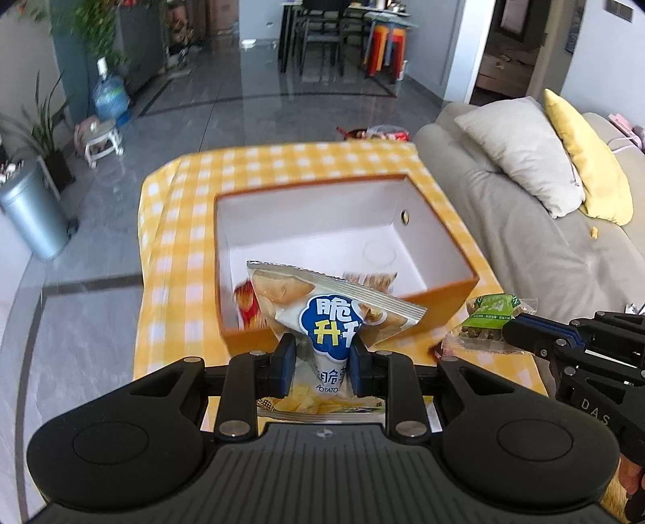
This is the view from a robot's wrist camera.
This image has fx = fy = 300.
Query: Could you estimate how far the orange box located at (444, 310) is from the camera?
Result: 358 mm.
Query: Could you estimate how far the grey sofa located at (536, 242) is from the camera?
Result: 564 mm.
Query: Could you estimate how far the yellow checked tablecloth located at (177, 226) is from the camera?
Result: 496 mm.
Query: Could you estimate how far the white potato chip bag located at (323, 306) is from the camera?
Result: 136 mm.
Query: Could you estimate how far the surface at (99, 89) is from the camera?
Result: 1397 mm.
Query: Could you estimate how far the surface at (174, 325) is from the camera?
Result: 378 mm.
